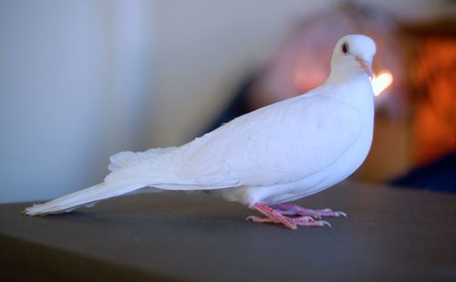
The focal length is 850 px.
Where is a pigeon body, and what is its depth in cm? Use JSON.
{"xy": [260, 147], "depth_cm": 64.0}
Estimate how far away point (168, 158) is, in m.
0.660
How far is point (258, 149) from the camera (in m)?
0.639
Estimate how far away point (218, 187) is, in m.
0.638
